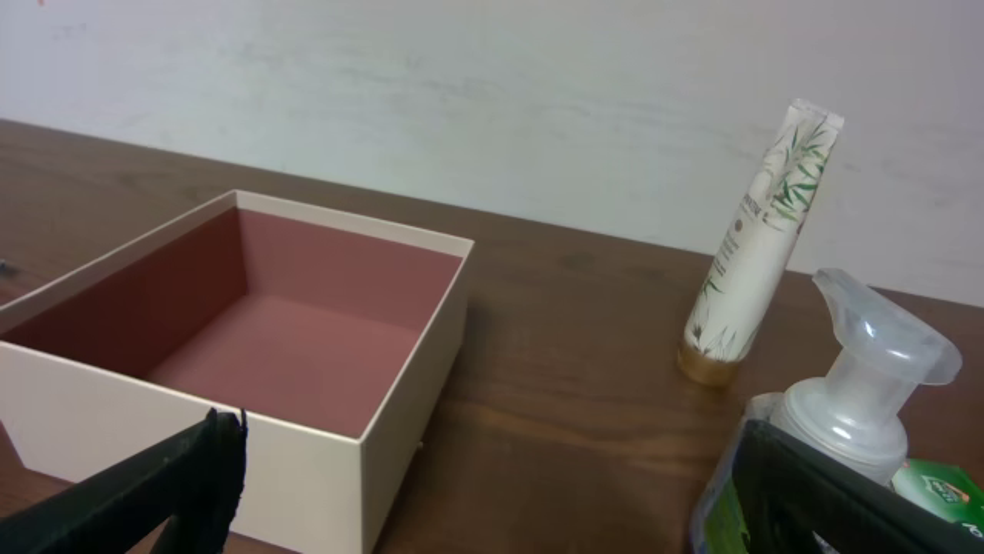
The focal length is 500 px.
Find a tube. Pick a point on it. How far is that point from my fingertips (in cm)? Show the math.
Where the fingertips would meet: at (486, 458), depth ≈ 9.5 cm
Tube: at (740, 285), depth ≈ 33.5 cm
Ahead = object depth - fingertip depth = 33.5 - 9.5 = 24.0 cm
Right of the fingertips ≈ 17.1 cm
Down from the fingertips ≈ -2.8 cm
Distance = sqrt(ahead^2 + right^2 + down^2) = sqrt(24.0^2 + 17.1^2 + (-2.8)^2) = 29.6 cm
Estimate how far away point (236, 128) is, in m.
0.630
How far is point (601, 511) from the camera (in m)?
0.278
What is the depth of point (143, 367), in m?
0.320
